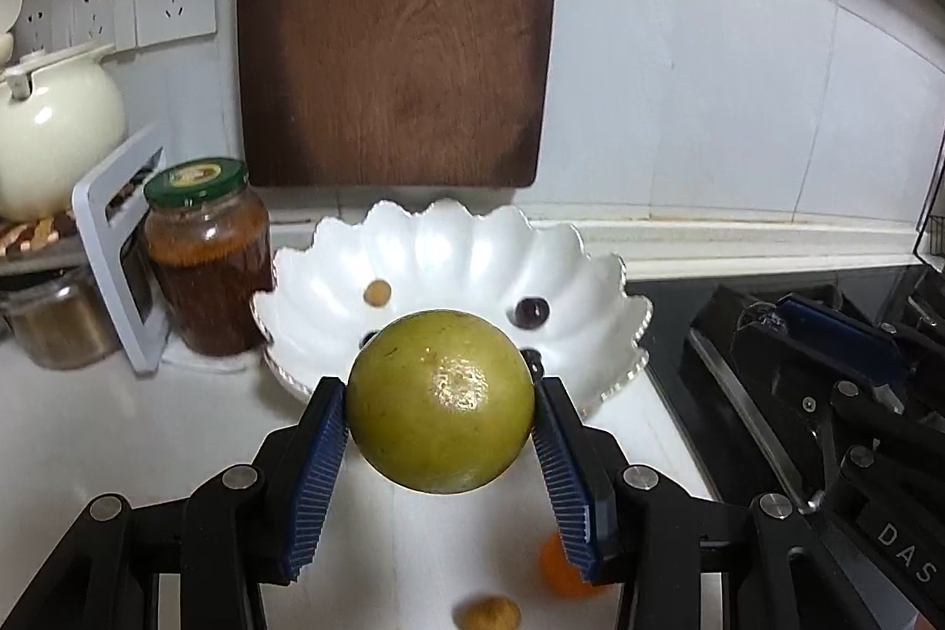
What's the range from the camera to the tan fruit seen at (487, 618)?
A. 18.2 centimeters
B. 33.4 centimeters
A
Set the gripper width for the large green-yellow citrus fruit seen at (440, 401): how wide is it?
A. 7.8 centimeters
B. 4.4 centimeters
B
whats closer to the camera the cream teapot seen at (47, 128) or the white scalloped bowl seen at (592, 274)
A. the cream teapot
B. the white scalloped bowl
A
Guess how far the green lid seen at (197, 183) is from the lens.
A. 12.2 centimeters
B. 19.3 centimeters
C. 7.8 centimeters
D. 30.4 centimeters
D
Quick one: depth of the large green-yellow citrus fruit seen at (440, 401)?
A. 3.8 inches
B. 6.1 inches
A
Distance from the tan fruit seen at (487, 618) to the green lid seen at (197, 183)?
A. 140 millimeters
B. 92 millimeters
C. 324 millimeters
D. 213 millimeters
C
